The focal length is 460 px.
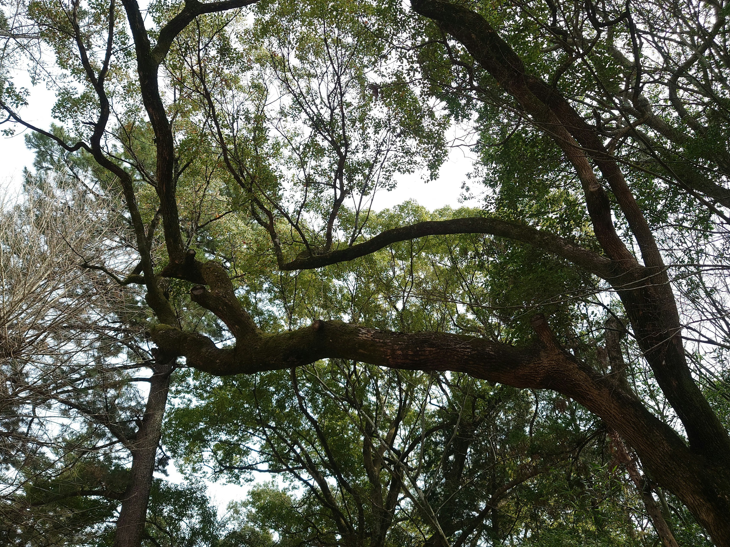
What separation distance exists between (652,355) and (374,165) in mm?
4508

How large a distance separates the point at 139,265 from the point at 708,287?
22.8 feet

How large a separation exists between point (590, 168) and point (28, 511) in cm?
772

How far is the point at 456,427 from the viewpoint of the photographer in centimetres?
759

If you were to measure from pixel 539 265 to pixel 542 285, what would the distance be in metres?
0.43

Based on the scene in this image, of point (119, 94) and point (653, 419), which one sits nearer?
point (653, 419)

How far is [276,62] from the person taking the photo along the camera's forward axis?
6.70 meters

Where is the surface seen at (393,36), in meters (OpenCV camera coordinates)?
(0.38, -3.11, 6.08)

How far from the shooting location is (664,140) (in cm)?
625

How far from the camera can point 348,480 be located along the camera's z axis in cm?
963

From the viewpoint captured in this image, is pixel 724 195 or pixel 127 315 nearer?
pixel 724 195

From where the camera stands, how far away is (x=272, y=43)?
6577mm

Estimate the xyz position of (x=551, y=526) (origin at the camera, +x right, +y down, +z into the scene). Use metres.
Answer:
(3.10, 4.21, 7.65)

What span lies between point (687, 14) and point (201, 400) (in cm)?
990

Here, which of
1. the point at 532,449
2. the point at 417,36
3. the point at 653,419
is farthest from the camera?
the point at 532,449

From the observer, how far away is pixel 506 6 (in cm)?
534

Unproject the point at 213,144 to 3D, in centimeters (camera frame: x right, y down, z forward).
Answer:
(-239, -204, 740)

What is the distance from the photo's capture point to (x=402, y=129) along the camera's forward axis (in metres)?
6.87

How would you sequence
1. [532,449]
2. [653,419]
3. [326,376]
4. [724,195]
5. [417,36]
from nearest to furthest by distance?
[653,419] < [724,195] < [417,36] < [532,449] < [326,376]

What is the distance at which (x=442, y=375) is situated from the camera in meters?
8.71

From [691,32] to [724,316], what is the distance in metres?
1.98

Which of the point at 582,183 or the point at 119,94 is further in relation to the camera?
the point at 119,94

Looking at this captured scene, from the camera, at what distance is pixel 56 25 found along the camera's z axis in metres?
6.21
